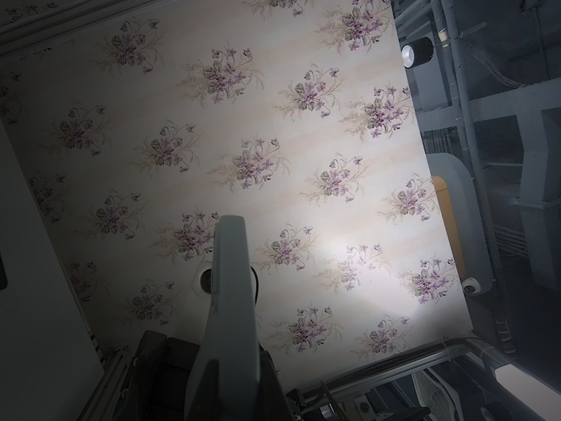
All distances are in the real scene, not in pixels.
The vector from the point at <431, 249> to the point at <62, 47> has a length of 105.2 centimetres.
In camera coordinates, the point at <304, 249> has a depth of 80.9 centimetres.
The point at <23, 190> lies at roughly 54.0 centimetres from the camera.
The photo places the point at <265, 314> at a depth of 80.9 centimetres.
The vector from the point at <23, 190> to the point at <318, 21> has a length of 76.3 centimetres.
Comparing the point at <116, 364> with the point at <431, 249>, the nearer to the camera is the point at <116, 364>.
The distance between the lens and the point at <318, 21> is 73.2 centimetres.
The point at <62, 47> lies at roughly 61.0 centimetres from the camera.
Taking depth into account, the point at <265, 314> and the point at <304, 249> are 19.9 centimetres apart.
